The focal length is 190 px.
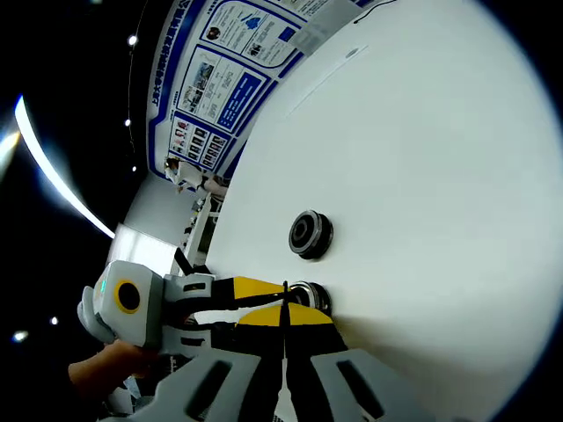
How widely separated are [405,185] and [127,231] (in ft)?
15.25

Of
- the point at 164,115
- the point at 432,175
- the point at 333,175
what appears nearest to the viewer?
the point at 432,175

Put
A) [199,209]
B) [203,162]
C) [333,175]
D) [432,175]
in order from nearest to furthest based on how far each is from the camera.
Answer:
[432,175] < [333,175] < [199,209] < [203,162]

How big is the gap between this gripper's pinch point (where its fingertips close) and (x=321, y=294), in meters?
0.02

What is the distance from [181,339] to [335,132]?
0.942 ft

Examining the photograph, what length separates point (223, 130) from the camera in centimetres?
254.2

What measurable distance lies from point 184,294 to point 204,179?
2296mm

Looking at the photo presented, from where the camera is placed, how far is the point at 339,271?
137 mm

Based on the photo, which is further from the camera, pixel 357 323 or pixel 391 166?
pixel 391 166

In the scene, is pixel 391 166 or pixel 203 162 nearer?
pixel 391 166

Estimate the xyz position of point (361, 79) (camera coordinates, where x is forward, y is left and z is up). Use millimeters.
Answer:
(210, -118, 214)

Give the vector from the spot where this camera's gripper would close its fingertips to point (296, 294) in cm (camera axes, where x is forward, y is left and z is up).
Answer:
(1.3, -0.5, 0.2)

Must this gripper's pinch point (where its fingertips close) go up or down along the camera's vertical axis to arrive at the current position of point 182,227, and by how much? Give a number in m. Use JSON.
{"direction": "down", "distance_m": 0.144}

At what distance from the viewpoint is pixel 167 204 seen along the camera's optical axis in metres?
3.64

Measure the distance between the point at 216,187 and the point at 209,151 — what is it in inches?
49.62

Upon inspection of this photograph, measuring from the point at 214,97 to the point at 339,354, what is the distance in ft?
9.01

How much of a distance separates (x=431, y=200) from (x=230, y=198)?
63.6cm

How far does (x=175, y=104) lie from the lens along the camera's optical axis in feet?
6.69

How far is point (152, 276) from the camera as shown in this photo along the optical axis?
0.446 ft

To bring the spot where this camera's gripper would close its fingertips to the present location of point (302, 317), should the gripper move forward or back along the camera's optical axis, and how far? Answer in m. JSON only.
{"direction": "back", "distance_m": 0.037}

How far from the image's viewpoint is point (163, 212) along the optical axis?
3.56m

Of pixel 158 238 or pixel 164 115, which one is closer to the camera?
pixel 164 115

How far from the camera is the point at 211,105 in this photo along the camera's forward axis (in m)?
2.12

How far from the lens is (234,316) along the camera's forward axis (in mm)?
265

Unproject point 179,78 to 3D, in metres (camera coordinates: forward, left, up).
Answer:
(1.659, 1.422, 1.870)

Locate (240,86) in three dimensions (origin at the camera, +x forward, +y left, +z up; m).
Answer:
(1.854, 0.556, 1.641)

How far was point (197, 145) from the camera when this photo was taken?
112.19 inches
